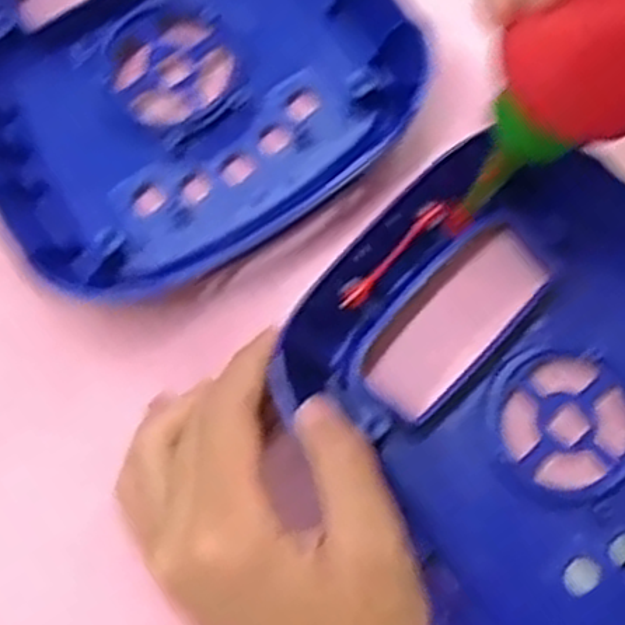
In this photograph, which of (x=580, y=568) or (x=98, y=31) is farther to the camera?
(x=98, y=31)

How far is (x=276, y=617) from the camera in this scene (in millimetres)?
279

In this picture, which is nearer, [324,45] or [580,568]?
[580,568]

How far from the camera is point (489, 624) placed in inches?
13.12

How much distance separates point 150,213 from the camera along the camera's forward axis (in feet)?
1.219

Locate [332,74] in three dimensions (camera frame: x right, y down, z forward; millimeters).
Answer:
(8, -95, 379)

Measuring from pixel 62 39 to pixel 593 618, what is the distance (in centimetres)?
29.5

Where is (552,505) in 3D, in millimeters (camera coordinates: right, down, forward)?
(85, 68, 340)

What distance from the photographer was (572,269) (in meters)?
0.354

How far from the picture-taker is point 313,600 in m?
0.278

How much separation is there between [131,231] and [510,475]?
16.9 cm

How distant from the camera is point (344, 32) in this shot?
0.381 meters

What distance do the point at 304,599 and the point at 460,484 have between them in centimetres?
9.0

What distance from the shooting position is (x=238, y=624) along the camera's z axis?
285 mm

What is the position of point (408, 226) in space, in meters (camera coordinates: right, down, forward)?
(0.035, -0.031, 0.340)

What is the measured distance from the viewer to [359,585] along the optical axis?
281 mm

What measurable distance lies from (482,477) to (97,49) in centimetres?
22.4

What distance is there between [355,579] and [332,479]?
0.030 meters

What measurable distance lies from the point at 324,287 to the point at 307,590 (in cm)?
10.4

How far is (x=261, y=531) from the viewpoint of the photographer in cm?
27.9

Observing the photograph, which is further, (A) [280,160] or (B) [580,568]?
(A) [280,160]
